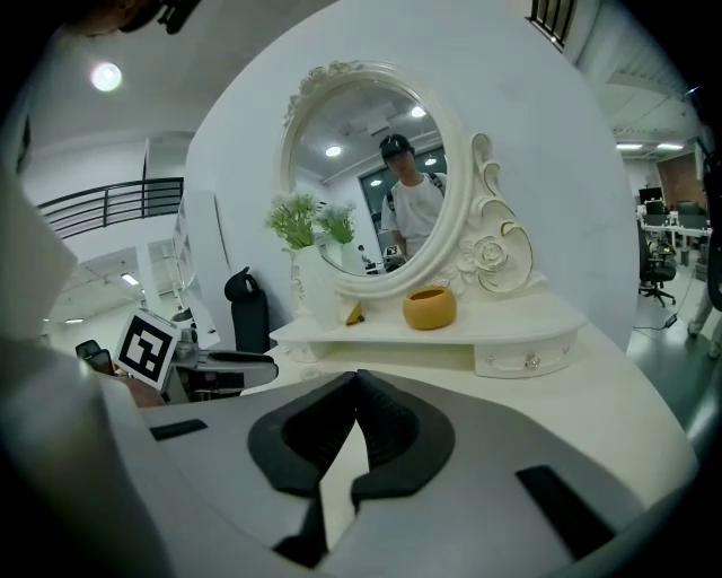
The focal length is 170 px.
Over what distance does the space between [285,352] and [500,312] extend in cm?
54.2

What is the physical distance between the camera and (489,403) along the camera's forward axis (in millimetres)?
58

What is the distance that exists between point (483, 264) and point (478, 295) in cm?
6.5

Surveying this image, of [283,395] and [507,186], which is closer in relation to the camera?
[283,395]

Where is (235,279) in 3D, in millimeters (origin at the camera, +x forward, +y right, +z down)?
(817, -692, -39)

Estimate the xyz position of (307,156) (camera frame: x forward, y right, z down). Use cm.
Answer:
(45.8, -17.1, -42.0)

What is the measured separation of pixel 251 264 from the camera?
874 mm

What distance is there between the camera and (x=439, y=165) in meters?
0.306

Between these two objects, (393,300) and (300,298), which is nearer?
(393,300)

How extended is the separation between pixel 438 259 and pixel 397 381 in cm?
28.2

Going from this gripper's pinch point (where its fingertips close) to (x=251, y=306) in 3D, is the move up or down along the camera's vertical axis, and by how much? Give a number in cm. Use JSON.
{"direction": "down", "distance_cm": 4.9}

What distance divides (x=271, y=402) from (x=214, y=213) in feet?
5.089

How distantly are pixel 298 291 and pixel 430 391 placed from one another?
1.723 feet

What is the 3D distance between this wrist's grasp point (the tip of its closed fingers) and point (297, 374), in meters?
0.384

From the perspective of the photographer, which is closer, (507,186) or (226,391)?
(226,391)

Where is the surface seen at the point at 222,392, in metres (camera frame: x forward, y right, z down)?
(0.139, -0.151, 0.116)

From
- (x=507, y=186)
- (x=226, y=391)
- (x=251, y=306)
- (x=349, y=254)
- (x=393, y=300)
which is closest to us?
(x=226, y=391)

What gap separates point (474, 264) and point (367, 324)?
0.258 meters

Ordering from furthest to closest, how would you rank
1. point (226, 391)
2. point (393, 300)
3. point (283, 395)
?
point (393, 300) > point (226, 391) > point (283, 395)

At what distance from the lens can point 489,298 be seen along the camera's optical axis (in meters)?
0.290

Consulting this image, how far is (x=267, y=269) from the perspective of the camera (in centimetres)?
77.9

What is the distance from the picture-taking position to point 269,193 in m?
0.642

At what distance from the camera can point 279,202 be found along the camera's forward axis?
339mm

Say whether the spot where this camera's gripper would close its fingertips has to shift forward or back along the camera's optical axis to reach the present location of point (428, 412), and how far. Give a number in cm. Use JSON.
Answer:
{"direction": "back", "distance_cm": 4.7}

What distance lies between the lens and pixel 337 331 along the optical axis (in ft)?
1.287

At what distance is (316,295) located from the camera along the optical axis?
38.8 centimetres

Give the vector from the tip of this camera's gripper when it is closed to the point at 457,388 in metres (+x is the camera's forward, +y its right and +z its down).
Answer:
(0.125, 0.165, 0.114)
